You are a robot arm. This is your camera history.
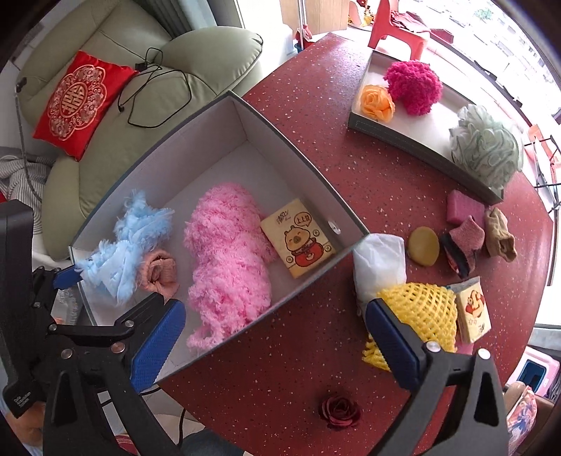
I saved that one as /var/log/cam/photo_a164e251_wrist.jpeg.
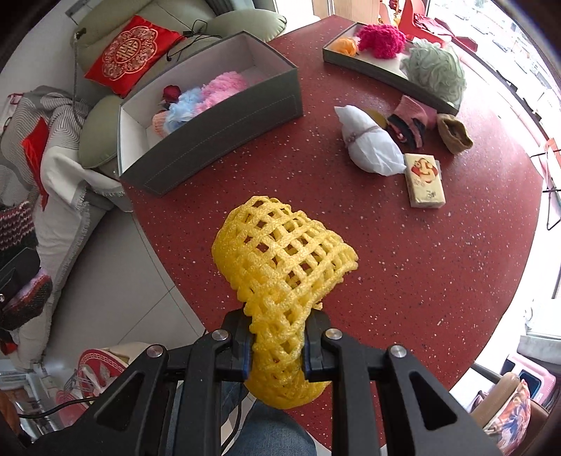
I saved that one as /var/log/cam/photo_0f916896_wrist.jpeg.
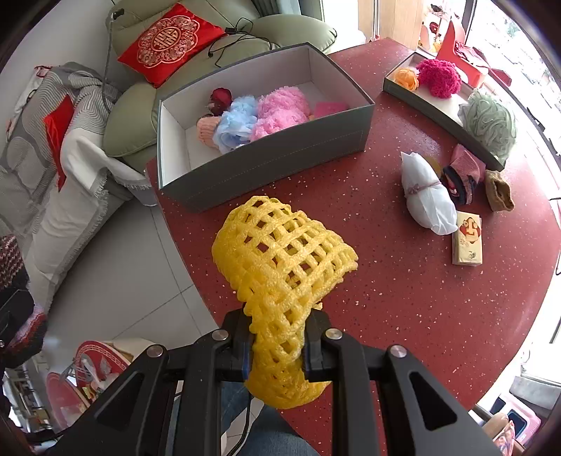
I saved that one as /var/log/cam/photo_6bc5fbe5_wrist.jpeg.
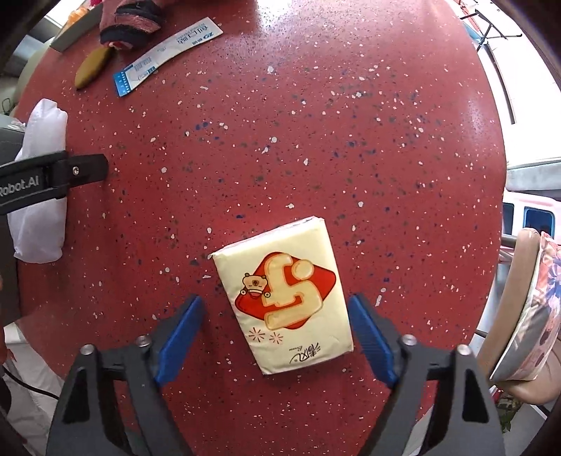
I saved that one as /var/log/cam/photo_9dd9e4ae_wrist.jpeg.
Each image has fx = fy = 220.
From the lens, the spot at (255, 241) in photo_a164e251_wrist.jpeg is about two hundred nine millimetres away.
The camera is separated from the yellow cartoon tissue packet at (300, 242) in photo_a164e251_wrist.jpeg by two hundred twenty-six millimetres.
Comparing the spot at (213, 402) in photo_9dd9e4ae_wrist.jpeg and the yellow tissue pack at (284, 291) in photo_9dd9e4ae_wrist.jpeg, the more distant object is the spot at (213, 402) in photo_9dd9e4ae_wrist.jpeg.
